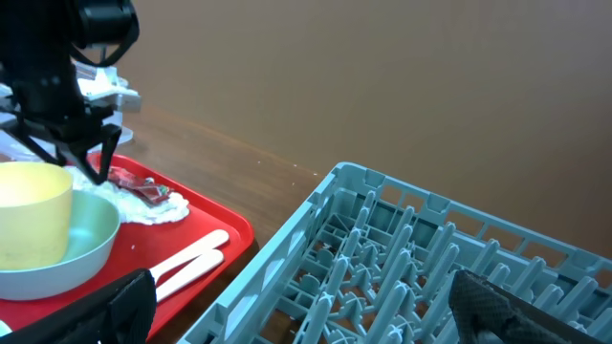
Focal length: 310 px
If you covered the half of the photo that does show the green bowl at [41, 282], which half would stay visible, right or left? right
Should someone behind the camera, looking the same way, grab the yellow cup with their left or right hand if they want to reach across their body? right
